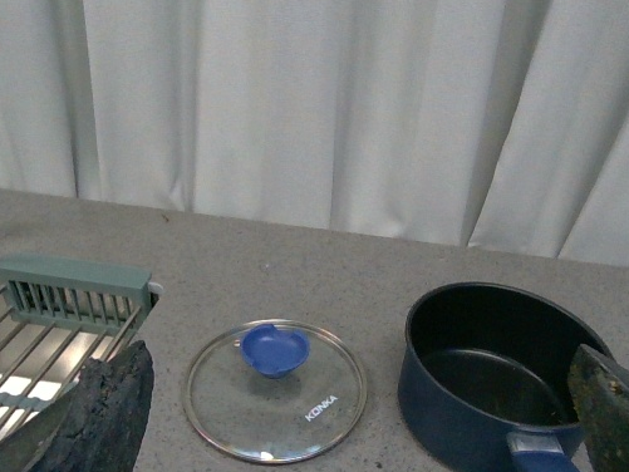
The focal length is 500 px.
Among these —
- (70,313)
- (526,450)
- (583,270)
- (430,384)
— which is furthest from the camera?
(583,270)

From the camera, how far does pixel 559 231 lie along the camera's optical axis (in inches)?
27.13

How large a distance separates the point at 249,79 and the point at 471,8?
271mm

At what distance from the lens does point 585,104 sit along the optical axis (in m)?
0.605

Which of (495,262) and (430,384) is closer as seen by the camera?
(430,384)

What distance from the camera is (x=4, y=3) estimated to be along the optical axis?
628 millimetres

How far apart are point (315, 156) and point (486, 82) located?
227 millimetres

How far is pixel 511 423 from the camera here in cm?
33.7

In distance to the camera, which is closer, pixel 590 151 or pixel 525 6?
pixel 525 6

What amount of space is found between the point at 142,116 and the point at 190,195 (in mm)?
130

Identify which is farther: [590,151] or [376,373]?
[590,151]

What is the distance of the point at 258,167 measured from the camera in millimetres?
701

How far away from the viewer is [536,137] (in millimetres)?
608

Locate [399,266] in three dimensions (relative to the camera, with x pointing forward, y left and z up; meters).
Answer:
(0.657, -0.112, -0.041)

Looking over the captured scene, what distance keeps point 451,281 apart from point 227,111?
1.197 ft

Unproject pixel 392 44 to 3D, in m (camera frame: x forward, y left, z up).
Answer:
(0.607, -0.092, 0.226)

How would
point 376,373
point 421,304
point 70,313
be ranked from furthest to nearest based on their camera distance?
point 70,313 → point 376,373 → point 421,304

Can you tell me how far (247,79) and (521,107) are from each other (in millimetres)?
331

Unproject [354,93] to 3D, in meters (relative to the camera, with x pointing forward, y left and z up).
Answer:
(0.645, -0.051, 0.179)

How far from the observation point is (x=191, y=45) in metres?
0.640

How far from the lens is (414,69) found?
0.612 metres

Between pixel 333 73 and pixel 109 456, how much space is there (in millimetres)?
592

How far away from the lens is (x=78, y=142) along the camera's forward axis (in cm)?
74.2
